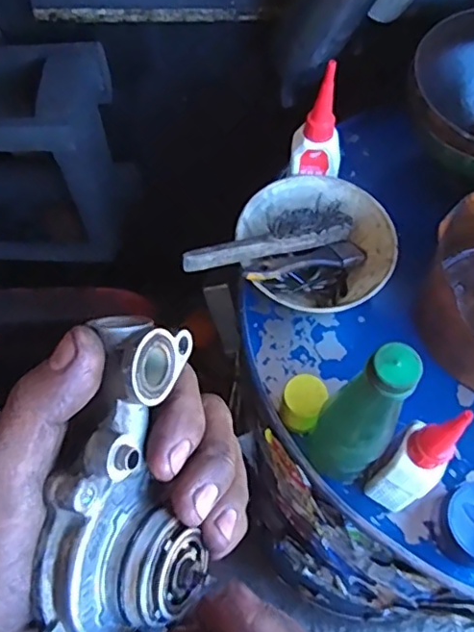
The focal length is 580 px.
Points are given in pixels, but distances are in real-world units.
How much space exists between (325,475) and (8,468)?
0.36m

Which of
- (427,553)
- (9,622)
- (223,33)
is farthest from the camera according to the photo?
(223,33)

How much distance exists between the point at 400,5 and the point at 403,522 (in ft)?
1.66

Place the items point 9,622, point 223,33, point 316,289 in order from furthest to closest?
point 223,33 > point 316,289 > point 9,622

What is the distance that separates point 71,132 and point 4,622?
0.53 m

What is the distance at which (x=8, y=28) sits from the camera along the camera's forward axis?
67.8 centimetres

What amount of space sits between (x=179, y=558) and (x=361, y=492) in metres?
0.34

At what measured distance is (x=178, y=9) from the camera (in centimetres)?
64.8

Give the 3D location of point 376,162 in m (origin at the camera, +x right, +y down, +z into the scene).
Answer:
(0.174, -0.193, 0.718)

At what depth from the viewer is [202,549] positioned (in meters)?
0.23

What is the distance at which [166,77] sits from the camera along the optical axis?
0.77m

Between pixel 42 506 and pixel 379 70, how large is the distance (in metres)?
0.67

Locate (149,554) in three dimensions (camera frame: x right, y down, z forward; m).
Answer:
(-0.030, 0.081, 0.205)

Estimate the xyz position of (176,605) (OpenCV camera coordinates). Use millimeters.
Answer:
(-22, 104, 216)

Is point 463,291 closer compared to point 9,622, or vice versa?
point 9,622

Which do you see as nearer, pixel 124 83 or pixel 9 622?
pixel 9 622

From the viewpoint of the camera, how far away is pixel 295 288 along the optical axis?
58.5cm

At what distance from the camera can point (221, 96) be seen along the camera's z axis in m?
0.82

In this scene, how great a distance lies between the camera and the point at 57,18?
2.153 feet

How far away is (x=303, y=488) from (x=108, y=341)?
42.8 cm

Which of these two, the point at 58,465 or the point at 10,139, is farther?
the point at 10,139

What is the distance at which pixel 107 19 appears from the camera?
2.161 ft

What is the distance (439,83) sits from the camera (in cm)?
63.5
